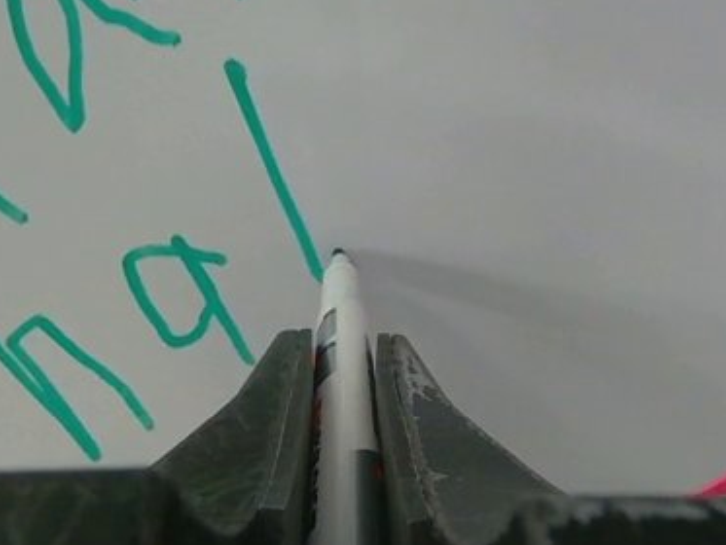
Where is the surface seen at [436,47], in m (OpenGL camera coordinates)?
(0.015, 0.047, -0.175)

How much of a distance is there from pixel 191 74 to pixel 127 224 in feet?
0.121

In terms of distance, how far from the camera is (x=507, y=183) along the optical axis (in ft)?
0.626

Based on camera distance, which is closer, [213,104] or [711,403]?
[213,104]

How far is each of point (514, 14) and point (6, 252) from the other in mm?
121

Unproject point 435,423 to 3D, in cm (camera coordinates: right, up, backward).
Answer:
(0.8, -1.8, -10.1)

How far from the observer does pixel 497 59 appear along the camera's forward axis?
0.178 m

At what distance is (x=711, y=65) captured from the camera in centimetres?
18.3

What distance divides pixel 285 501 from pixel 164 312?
12.2 cm

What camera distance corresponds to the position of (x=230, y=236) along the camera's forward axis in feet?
0.622

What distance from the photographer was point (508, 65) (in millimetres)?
178

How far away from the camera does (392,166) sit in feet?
0.610

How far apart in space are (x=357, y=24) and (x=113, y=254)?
0.242 feet

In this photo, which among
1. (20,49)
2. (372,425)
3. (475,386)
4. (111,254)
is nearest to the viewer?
(372,425)

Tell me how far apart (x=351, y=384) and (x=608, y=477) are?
5.39 inches

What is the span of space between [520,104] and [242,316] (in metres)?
0.080

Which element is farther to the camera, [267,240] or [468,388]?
[468,388]

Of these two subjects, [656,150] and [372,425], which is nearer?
[372,425]

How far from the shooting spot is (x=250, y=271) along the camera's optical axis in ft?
0.635

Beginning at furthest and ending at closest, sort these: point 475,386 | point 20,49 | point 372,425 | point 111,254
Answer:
1. point 475,386
2. point 111,254
3. point 20,49
4. point 372,425

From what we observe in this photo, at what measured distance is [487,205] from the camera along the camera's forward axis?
0.193 meters

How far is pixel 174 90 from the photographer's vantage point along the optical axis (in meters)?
0.173

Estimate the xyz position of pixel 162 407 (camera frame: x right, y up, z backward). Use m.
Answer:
(-0.049, -0.033, -0.208)
